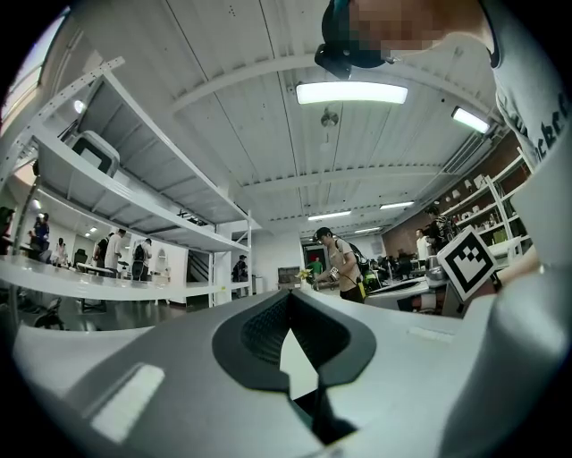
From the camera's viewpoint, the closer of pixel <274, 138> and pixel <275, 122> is pixel <275, 122>.
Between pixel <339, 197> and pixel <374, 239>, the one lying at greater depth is pixel <374, 239>.
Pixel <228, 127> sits 5 feet from the camera.
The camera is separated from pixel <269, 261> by 16 feet.
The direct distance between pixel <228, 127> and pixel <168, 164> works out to 4 feet.
